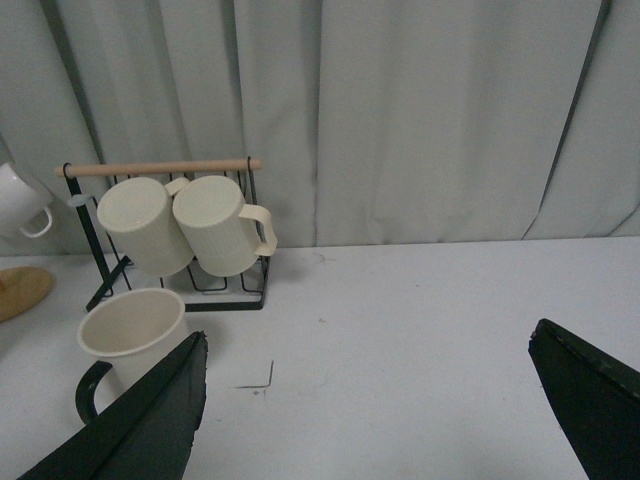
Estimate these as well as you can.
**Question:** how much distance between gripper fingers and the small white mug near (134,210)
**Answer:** 37.8 cm

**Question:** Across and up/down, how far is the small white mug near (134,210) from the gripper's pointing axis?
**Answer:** 20.3 cm left, 10.7 cm down

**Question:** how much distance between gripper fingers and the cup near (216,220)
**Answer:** 33.1 cm

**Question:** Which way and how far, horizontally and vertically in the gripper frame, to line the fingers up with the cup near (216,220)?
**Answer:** 11.5 cm left, 11.3 cm down

